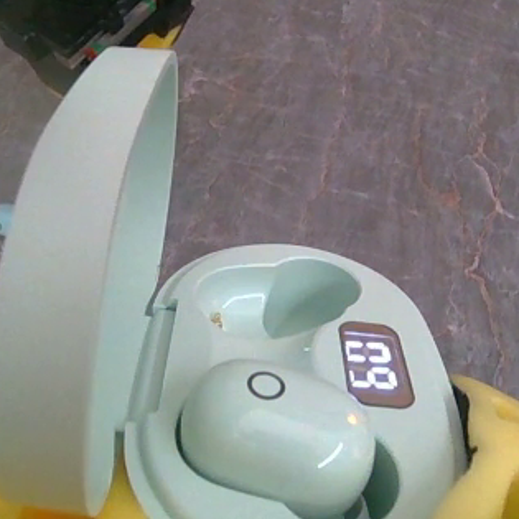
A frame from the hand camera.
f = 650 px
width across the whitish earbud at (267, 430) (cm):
1.4
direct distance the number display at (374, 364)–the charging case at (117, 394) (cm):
3.2
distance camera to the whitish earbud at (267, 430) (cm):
6.6
